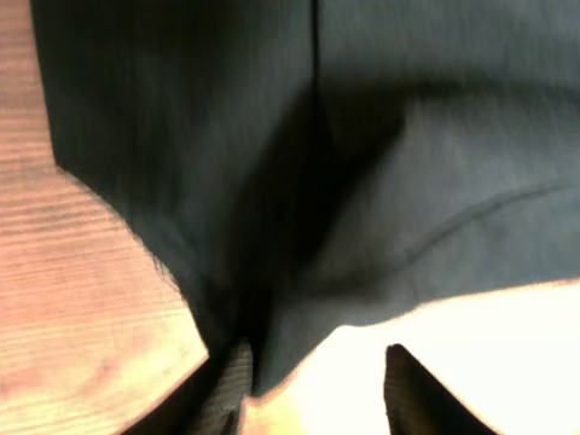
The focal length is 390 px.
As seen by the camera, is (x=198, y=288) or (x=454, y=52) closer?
(x=454, y=52)

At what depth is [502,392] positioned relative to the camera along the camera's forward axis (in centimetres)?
22.4

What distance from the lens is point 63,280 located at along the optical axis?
0.442 feet

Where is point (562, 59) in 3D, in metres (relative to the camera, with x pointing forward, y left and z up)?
(0.110, -0.081, 0.047)

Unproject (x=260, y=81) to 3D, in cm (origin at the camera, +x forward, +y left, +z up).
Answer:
(10.4, 0.8, 3.6)

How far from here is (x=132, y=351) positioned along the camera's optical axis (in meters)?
0.160

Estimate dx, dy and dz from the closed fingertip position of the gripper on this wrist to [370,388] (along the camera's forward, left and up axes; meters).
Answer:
(0.104, -0.036, -0.054)

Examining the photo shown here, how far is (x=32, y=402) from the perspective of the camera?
0.171 m

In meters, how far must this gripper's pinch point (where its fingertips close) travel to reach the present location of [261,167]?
0.056

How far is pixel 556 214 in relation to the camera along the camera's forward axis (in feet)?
0.477

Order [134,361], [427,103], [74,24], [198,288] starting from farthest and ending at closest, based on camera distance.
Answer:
[134,361] > [198,288] > [427,103] > [74,24]

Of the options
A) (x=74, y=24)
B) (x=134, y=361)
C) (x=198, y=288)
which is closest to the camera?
(x=74, y=24)

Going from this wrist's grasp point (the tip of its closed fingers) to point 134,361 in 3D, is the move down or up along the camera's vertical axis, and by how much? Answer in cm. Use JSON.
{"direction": "down", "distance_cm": 2.5}

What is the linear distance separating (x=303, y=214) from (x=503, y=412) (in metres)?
0.214

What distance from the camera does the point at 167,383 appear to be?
176mm

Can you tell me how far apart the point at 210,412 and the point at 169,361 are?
0.367 ft

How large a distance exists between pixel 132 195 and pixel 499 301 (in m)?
0.157

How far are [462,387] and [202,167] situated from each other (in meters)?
0.191

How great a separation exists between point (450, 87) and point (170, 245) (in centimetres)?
9.9

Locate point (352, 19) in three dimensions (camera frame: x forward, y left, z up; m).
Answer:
(0.098, -0.016, 0.050)

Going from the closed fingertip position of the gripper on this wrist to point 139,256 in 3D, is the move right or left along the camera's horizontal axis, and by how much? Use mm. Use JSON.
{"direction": "left", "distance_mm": 55}

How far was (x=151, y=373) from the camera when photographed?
170mm

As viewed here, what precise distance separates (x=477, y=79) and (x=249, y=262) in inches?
3.65

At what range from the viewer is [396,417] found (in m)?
0.079

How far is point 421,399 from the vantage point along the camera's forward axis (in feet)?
0.209

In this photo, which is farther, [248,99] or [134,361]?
[134,361]

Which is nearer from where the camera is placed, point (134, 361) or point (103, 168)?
point (103, 168)
